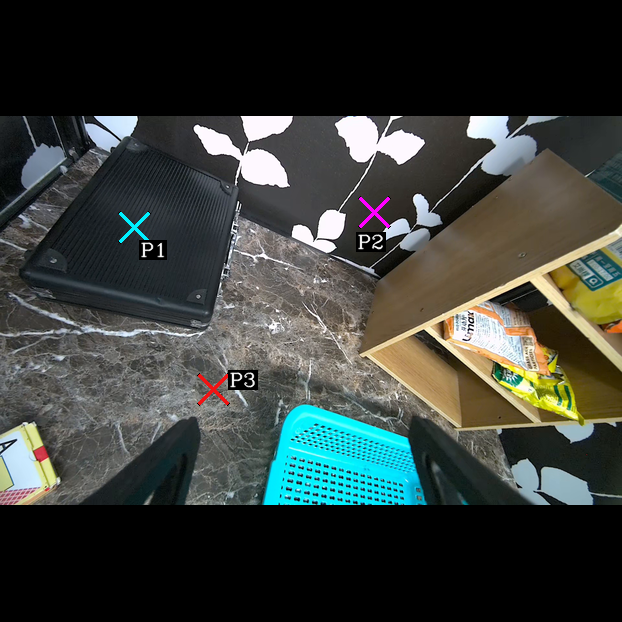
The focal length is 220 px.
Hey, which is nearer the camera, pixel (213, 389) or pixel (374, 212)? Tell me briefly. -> Closer: pixel (213, 389)
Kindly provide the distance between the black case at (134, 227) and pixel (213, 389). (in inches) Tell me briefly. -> Around 9.8 inches.
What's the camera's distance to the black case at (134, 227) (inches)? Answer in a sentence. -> It's about 12.4 inches away.
